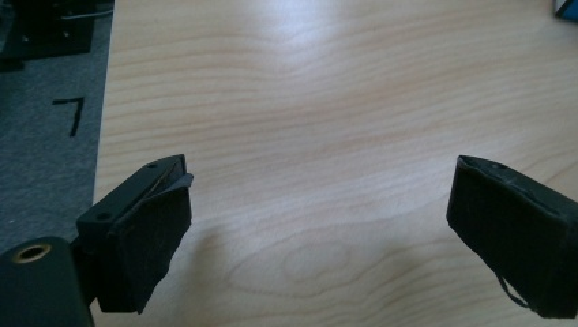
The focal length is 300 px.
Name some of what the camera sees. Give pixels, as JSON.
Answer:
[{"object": "cube", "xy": [566, 6]}]

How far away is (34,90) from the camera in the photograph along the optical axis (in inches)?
41.82

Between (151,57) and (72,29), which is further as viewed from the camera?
(72,29)

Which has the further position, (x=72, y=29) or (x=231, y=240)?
(x=72, y=29)

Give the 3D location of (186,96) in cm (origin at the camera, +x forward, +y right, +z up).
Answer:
(14.8, -5.1, 3.4)

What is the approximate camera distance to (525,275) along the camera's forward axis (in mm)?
65

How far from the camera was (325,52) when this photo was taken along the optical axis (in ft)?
0.543

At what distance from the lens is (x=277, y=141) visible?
13.5 cm

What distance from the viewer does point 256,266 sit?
0.108 metres

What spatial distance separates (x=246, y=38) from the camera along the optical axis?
6.71 inches

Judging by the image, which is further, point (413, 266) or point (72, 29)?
point (72, 29)

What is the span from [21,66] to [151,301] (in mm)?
1468

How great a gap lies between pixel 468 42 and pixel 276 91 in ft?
0.391

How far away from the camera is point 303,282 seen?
10.5 cm

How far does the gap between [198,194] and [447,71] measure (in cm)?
14.4

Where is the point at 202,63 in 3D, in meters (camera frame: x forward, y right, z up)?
(0.160, -0.047, 0.054)

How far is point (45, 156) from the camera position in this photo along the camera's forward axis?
3.043 ft

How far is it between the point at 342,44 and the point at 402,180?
89 millimetres
